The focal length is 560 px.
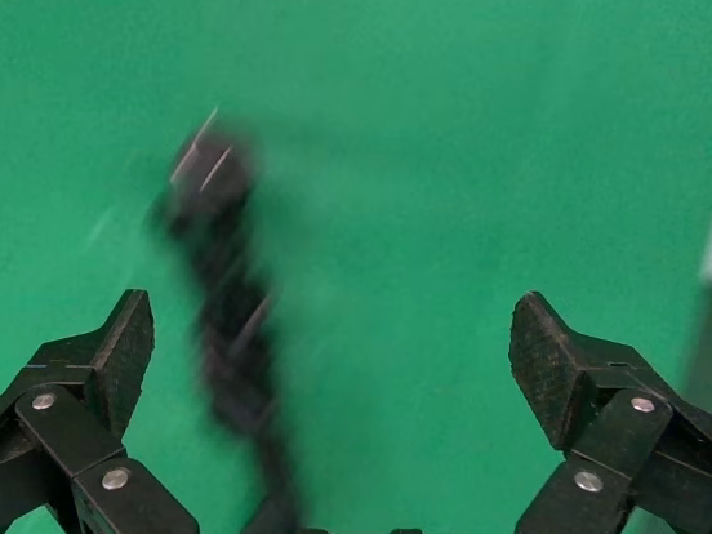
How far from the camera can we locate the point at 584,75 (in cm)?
29.6

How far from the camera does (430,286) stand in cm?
28.7

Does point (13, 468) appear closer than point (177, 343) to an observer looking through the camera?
Yes

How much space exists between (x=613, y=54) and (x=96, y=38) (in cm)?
25.7

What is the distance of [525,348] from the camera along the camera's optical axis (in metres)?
0.155

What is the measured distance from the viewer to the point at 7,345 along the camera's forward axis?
0.260m

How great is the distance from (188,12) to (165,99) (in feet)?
0.144

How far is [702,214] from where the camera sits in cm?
30.8

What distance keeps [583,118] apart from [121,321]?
0.830 feet

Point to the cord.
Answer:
[225, 299]

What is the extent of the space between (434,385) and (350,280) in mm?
68

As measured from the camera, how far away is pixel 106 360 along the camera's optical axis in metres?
0.117

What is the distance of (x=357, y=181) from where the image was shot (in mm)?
281

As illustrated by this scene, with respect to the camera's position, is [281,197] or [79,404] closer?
[79,404]

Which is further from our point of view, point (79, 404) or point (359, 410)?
point (359, 410)

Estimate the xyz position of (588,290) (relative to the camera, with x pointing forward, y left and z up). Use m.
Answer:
(0.299, -0.118, -0.012)

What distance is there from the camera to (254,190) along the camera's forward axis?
0.900ft

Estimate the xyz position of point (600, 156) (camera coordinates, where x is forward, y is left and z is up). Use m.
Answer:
(0.298, -0.122, 0.056)
